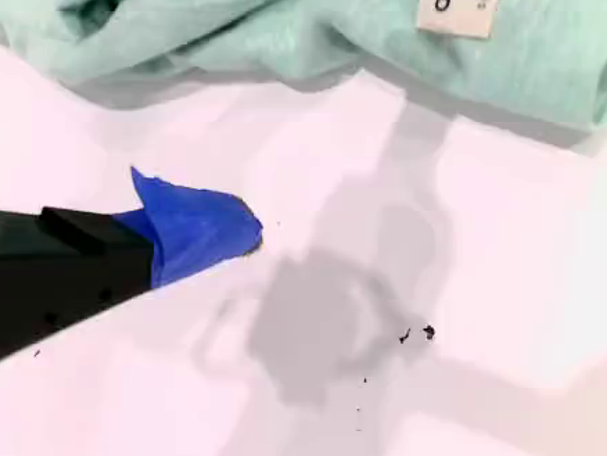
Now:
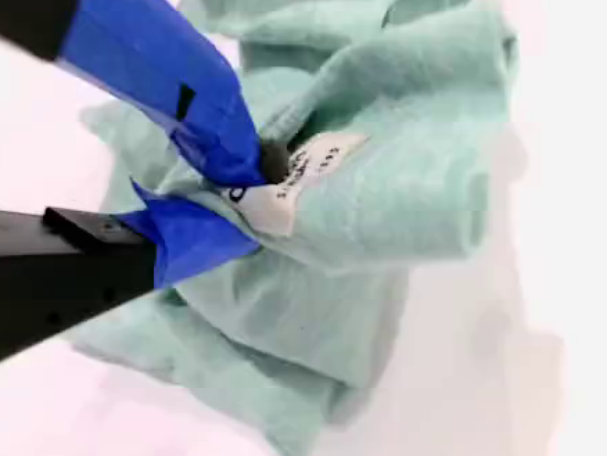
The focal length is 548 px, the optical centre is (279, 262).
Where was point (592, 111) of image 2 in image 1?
out of view
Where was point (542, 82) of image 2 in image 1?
out of view
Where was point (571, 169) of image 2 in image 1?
out of view
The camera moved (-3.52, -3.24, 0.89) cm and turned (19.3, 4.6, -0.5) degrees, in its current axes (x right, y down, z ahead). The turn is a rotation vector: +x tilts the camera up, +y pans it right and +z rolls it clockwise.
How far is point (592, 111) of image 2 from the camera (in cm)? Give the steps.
In image 1: out of view, so can't triangulate
Depth ≈ 12.2 cm
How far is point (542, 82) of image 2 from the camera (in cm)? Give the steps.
In image 1: out of view, so can't triangulate
Depth ≈ 13.0 cm
